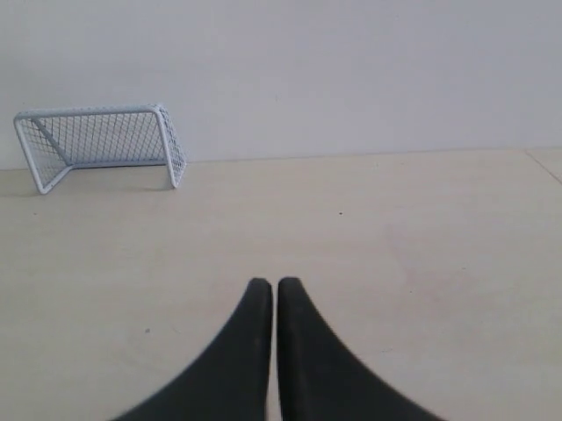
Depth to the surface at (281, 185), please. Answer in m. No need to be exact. It's about 0.63 metres away.
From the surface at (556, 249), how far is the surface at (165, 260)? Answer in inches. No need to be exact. Estimated: 17 inches.
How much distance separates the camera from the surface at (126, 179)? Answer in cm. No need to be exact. Approximately 67 centimetres.
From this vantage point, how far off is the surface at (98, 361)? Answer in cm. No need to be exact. Around 37 centimetres.
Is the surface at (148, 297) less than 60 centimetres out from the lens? Yes
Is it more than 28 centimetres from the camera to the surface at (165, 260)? Yes
